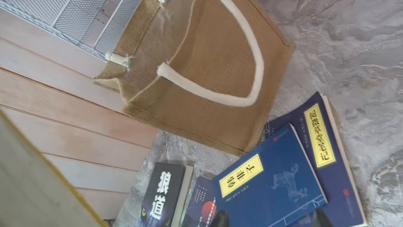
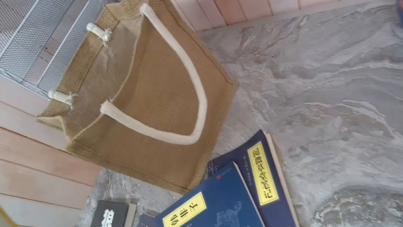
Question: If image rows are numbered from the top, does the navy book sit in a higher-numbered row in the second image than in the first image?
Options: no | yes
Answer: yes

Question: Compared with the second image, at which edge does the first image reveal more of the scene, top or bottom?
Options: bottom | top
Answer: bottom

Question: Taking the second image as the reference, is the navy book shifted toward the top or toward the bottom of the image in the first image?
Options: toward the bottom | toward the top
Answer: toward the top

